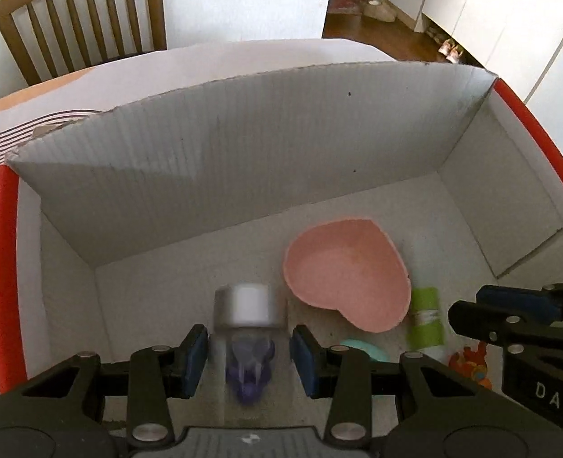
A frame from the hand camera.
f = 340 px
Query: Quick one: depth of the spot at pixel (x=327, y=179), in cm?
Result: Approximately 21 cm.
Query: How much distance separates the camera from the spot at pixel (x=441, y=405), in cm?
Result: It's roughly 6 cm from the lens.
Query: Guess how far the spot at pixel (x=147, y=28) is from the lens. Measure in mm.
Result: Maybe 801 mm.
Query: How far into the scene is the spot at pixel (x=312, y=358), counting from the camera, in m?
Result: 0.11 m or so.
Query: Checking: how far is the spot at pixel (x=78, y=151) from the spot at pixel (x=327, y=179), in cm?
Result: They're about 15 cm apart.
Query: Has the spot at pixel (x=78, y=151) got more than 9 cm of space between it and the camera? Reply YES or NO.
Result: YES
